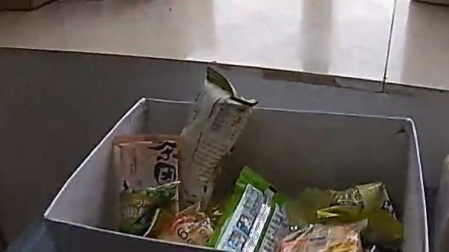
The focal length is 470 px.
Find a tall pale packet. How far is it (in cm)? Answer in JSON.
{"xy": [219, 131], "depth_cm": 43.5}
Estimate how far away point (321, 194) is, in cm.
44.5
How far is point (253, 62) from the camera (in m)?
0.563
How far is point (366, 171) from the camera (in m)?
0.481
